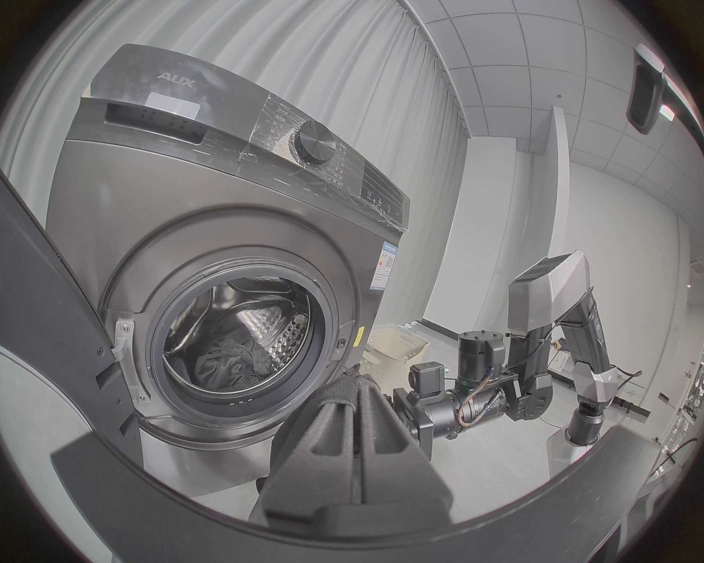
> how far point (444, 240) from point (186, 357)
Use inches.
around 102.9 inches
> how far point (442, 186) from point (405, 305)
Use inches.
around 53.6 inches
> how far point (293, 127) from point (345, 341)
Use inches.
around 16.5 inches
